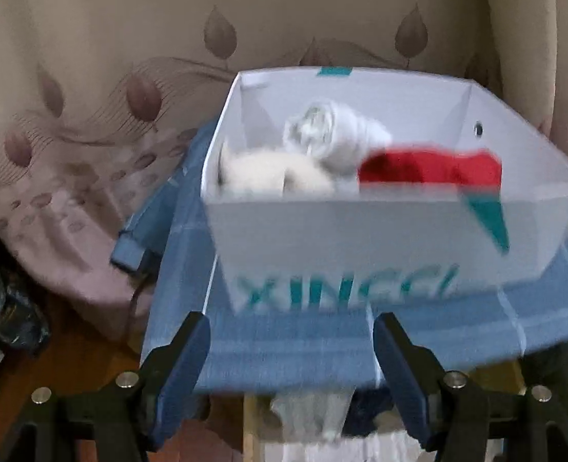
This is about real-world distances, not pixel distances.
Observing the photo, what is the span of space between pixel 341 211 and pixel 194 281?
0.152 metres

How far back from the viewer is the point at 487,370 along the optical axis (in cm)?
37.9

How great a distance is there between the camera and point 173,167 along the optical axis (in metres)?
0.549

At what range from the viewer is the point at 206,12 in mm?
383

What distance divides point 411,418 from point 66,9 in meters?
0.574

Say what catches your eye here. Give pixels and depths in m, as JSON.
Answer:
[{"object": "leaf-print curtain", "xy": [142, 31], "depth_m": 0.379}, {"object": "white box", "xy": [347, 236], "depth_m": 0.182}, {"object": "white roll", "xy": [332, 133], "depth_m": 0.204}, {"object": "blue checked cloth", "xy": [347, 339], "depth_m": 0.214}]

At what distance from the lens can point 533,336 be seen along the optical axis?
19.3cm

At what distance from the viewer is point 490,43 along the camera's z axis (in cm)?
37.2

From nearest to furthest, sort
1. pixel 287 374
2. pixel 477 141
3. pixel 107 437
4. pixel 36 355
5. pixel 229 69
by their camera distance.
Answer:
pixel 107 437, pixel 287 374, pixel 477 141, pixel 229 69, pixel 36 355

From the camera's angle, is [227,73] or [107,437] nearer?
[107,437]

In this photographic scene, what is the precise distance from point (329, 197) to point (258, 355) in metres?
0.121

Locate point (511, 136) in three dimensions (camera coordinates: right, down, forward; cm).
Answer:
(24.4, -10.1, 26.2)

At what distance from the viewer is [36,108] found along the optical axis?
376 millimetres

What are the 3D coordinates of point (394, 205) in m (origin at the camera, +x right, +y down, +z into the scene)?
(0.061, -0.014, 0.167)

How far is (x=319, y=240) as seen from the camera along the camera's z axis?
0.603 feet

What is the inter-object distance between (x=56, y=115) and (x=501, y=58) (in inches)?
26.54

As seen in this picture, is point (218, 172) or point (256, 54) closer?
point (218, 172)

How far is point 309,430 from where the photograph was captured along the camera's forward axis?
0.311 m
